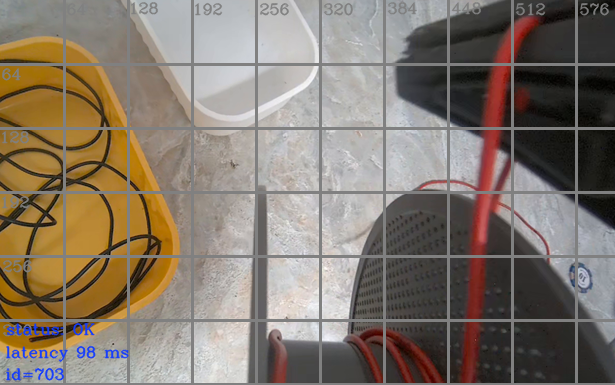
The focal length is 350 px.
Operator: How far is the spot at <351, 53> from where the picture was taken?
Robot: That's 19.9 inches.
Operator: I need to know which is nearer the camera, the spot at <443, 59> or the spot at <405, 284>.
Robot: I'd say the spot at <443, 59>.
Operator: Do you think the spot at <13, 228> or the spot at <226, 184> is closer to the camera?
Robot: The spot at <13, 228> is in front.
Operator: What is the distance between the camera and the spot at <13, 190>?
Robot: Around 11.5 inches.
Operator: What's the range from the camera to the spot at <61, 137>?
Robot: 12.7 inches from the camera.
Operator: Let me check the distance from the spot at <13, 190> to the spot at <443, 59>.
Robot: Best guess: 14.5 inches.
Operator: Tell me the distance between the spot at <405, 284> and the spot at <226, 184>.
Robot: Roughly 10.9 inches.
